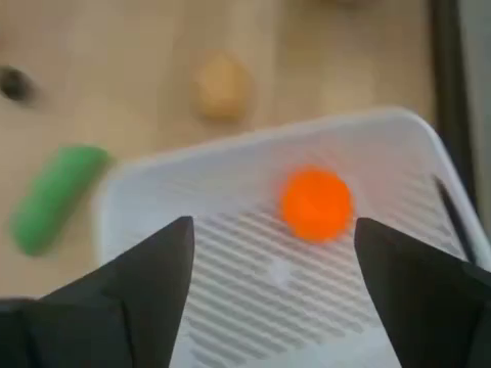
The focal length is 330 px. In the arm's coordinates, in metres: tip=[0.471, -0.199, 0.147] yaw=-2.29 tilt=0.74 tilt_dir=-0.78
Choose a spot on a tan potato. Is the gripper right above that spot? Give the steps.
Tan potato: pixel (223, 77)
Spot straight below the gripper: (241, 281)
Gap right in the image ≈ -0.015 m
Gap up in the image ≈ 0.151 m
Image right, in the arm's axes = (cos(yaw), sin(yaw)) = (cos(-2.29), sin(-2.29)) = (-0.659, -0.752)
Image up, in the arm's axes = (-sin(yaw), cos(yaw)) = (0.752, -0.659)
Move = gap right × image right + gap up × image up = -0.015 × (-0.659, -0.752) + 0.151 × (0.752, -0.659) = (0.123, -0.088) m
Target = tip + move = (0.471, -0.199) + (0.123, -0.088) = (0.594, -0.287) m
Distance to move = √(0.123² + (-0.088)²) = 0.151 m
Lined up (within 0.02 m)? 0.151 ≥ 0.02, so no
